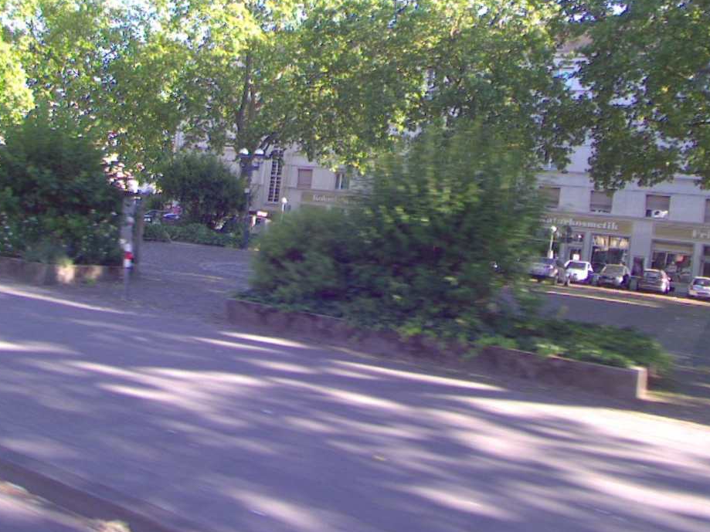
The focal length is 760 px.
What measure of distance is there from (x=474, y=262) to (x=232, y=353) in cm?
275

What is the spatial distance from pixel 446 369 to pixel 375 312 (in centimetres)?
107

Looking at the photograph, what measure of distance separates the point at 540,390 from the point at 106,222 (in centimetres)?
747

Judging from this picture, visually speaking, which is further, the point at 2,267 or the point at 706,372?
the point at 2,267

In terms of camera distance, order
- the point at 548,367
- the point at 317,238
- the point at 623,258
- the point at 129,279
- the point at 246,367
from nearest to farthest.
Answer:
the point at 246,367 → the point at 548,367 → the point at 317,238 → the point at 129,279 → the point at 623,258

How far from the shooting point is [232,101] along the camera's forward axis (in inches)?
1911

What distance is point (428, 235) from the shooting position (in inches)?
331

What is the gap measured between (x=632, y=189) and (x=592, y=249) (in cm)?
502

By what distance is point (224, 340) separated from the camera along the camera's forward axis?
8.32 m

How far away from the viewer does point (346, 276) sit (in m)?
9.39

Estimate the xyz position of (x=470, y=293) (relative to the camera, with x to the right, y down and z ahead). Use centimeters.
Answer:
(119, 28, 814)

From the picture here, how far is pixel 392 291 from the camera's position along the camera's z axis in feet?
27.7

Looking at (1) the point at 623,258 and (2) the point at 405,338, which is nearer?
(2) the point at 405,338

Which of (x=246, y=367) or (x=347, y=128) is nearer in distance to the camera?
(x=246, y=367)

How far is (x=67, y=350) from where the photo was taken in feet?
22.9

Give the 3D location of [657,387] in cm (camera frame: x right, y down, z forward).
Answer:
(315, 122, 835)

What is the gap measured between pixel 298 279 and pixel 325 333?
75 cm

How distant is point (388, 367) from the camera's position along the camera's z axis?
313 inches

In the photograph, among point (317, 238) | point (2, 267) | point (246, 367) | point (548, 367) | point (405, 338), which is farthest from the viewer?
point (2, 267)

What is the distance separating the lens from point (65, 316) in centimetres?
878

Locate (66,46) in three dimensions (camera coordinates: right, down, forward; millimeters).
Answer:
(-18541, -13502, 47042)

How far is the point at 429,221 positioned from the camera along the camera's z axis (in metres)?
8.53

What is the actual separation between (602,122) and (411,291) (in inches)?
1390
